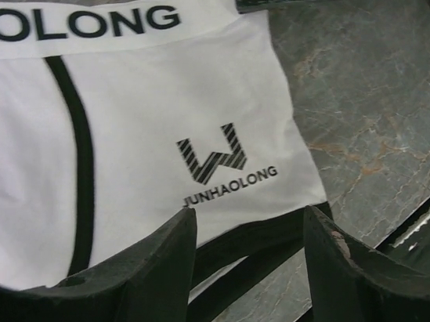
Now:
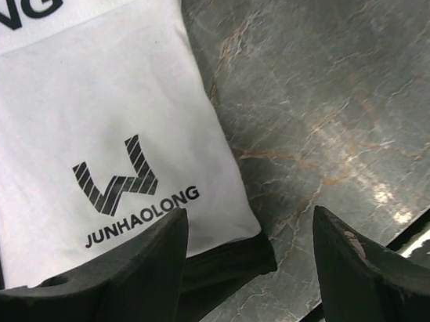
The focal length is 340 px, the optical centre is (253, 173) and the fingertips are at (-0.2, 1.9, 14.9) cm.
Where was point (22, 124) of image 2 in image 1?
[134, 104]
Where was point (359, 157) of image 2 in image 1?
[386, 156]
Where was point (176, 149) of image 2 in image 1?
[262, 137]
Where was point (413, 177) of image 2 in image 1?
[420, 173]
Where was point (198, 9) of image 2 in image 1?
[281, 39]
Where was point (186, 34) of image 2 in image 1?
[274, 55]
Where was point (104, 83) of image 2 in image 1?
[209, 82]
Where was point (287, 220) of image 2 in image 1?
[337, 198]
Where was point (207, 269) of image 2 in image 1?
[286, 227]
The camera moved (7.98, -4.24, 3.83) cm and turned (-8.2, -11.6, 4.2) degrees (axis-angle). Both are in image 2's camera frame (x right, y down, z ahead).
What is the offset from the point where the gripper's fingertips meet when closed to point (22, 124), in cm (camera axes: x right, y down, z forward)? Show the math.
In image 1: (134, 104)
Lens distortion: small
Corrected for the turn = (134, 104) rotated by (8.2, 11.6, -4.2) degrees = (198, 63)
Shift in x = 198 - 22 = 176 px
Pixels from centre = 198 - 253 = -55 px
Depth = (focal length · move right - pixels from centre · move ahead) / shift = (340 · 7.98 - (-55) · 3.83) / 176 = (2713.2 - (-210.65)) / 176 = 2923.85 / 176 = 16.6 cm
Right of the camera = (x - centre x) · depth / focal length = (22 - 253) · 16.6 / 340 = -11.3 cm
Down from the camera = (y - centre y) · depth / focal length = (124 - 173) · 16.6 / 340 = -2.4 cm
From the fingertips = (right, down, depth) - fingertips = (-11.3, -2.4, 16.6) - (-0.2, 1.9, 14.9) = (-11.1, -4.3, 1.7) cm
Would closing now pinch that exact spot? no
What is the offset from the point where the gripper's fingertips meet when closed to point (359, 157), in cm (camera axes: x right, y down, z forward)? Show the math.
In image 1: (386, 156)
Lens distortion: small
Corrected for the turn = (386, 156) rotated by (8.2, 11.6, -4.2) degrees = (474, 88)
Shift in x = 474 - 359 = 115 px
Pixels from centre = 474 - 253 = 221 px
Depth = (focal length · move right - pixels from centre · move ahead) / shift = (340 · 7.98 - 221 · 3.83) / 115 = (2713.2 - 846.43) / 115 = 1866.77 / 115 = 16.2 cm
Right of the camera = (x - centre x) · depth / focal length = (359 - 253) · 16.2 / 340 = 5.1 cm
Down from the camera = (y - centre y) · depth / focal length = (157 - 173) · 16.2 / 340 = -0.8 cm
From the fingertips = (right, down, depth) - fingertips = (5.1, -0.8, 16.2) - (-0.2, 1.9, 14.9) = (5.3, -2.7, 1.3) cm
Would closing now pinch that exact spot? no
